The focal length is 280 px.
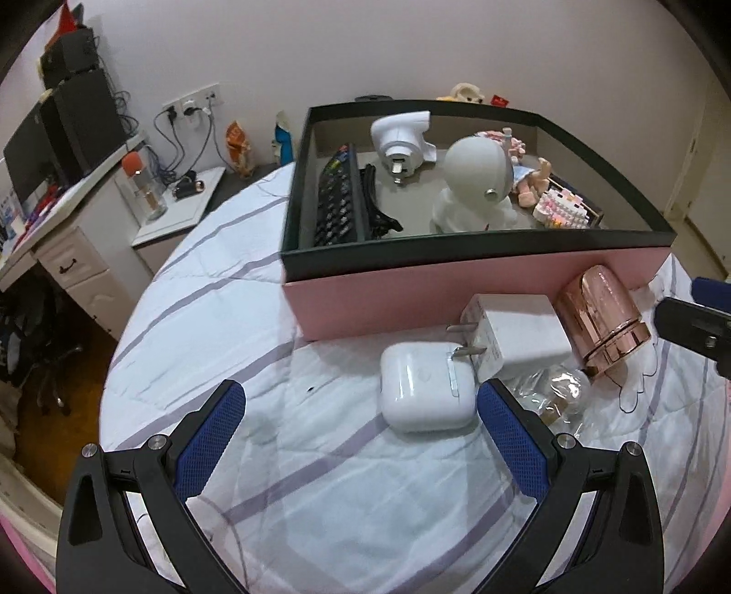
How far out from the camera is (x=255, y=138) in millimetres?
889

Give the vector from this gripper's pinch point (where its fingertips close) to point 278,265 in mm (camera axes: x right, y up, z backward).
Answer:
(-52, 58, -47)

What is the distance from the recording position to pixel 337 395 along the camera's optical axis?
0.123 m

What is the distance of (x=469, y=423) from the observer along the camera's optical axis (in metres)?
0.110

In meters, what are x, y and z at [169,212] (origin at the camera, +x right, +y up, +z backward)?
(-0.646, 0.300, -0.770)

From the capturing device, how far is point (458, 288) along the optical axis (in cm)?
12.0

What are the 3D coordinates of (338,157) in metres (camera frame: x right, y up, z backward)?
(-0.017, 0.115, -0.206)

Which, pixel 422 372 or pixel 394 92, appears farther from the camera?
pixel 394 92

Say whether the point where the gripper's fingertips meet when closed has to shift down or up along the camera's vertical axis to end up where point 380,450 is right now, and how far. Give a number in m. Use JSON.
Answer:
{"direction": "down", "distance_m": 0.029}

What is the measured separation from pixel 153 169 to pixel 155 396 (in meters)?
1.150

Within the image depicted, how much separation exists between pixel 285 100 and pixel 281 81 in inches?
3.13

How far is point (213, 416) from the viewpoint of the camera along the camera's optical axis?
0.082 m

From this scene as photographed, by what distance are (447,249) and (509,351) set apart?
50mm

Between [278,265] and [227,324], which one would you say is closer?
[227,324]

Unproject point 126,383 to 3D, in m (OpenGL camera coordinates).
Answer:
(-0.146, -0.052, -0.126)

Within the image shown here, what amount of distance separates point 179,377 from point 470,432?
151 millimetres

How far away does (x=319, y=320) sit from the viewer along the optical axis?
12.9 cm

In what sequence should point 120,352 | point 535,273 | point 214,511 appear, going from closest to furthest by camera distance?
point 214,511 → point 535,273 → point 120,352

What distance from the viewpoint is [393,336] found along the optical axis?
0.458 feet

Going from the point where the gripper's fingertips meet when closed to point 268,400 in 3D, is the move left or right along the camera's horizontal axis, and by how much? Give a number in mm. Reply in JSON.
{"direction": "left", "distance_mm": 43}

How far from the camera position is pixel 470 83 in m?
0.794

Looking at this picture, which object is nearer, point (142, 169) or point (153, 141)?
point (142, 169)

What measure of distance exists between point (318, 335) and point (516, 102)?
4.330 ft

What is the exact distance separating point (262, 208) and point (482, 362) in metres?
0.202

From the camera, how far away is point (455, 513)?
0.282ft

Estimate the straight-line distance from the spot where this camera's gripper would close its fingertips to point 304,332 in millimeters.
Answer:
33

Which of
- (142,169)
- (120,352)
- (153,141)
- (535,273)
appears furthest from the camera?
(153,141)
